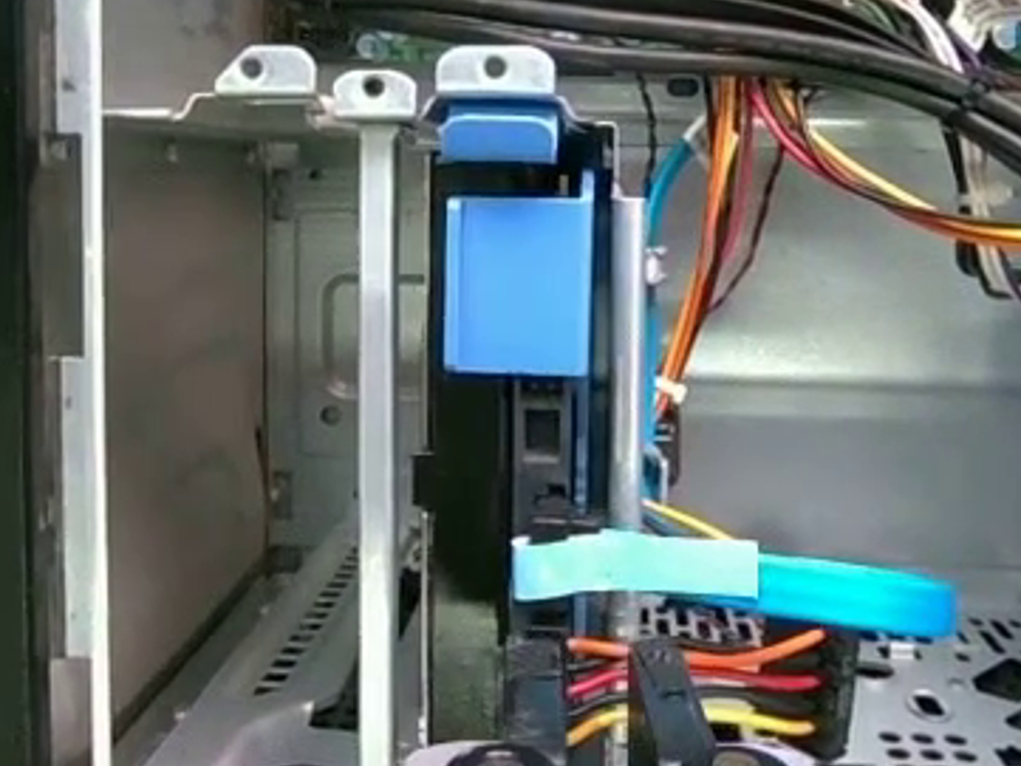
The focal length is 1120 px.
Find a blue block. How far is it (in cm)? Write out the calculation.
Position in the image: (518, 284)
Endpoints: (517, 199), (517, 377)
Size in pixels = 377 - 199 = 178 px
True size: about 2.6 cm
Depth = focal length * true size / size in pixels = 1120 * 2.6 / 178 = 16.4 cm
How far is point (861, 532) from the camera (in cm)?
32.0
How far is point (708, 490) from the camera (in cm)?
32.2
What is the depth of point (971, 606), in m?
0.32
